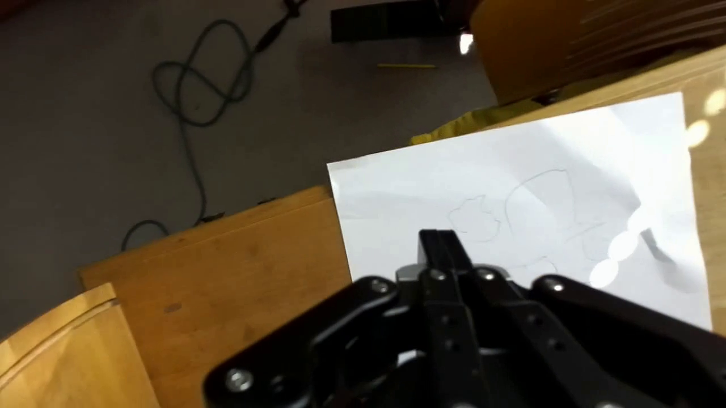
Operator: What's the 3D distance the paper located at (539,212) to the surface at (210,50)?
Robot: approx. 45.3 inches
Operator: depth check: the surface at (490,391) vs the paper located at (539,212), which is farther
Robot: the paper located at (539,212)
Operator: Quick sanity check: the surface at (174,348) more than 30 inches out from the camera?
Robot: no
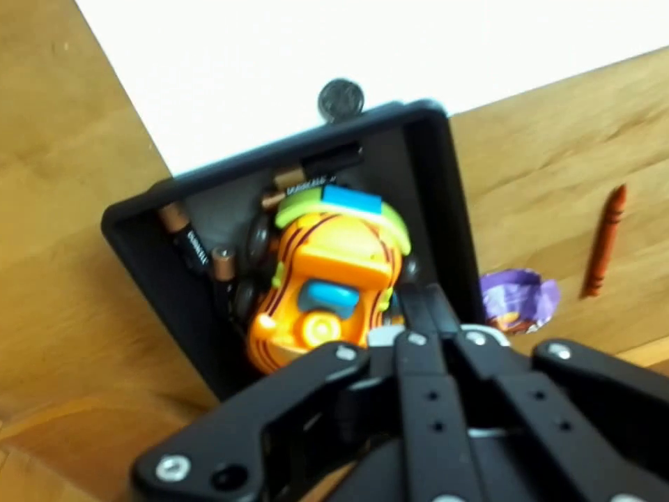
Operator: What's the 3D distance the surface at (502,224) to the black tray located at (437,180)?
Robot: approx. 3.3 inches
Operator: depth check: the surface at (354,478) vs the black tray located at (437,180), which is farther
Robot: the black tray located at (437,180)
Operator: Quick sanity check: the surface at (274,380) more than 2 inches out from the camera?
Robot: yes
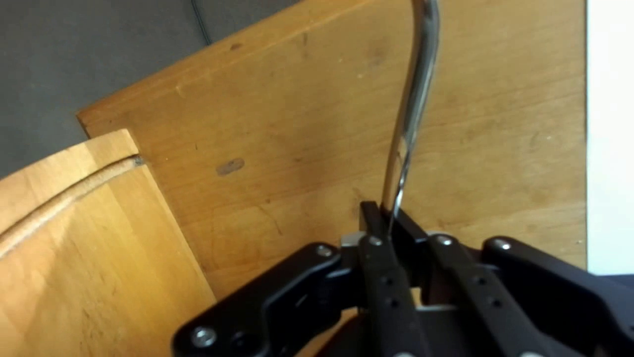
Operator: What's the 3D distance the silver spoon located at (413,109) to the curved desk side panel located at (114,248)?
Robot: approx. 6.8 inches
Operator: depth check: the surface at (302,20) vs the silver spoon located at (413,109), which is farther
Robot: the surface at (302,20)
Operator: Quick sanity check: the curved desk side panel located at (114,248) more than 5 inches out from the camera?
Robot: yes
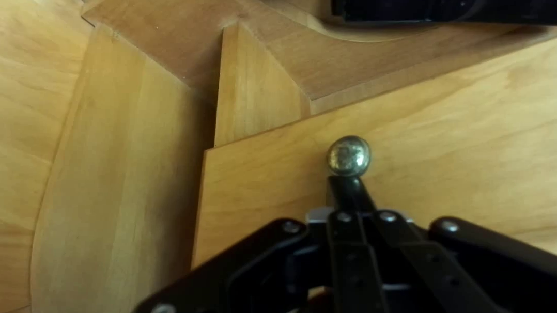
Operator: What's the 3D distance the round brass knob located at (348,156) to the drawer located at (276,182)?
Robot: approx. 1.8 inches
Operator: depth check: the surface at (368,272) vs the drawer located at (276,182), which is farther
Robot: the drawer located at (276,182)
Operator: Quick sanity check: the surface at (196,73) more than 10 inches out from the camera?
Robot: yes
